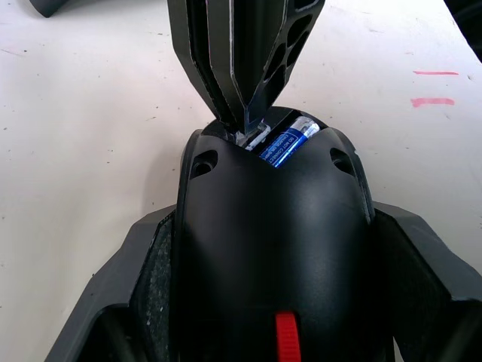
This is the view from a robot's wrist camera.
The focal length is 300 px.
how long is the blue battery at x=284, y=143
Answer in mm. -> 21
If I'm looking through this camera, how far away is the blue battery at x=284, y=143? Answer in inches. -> 3.9
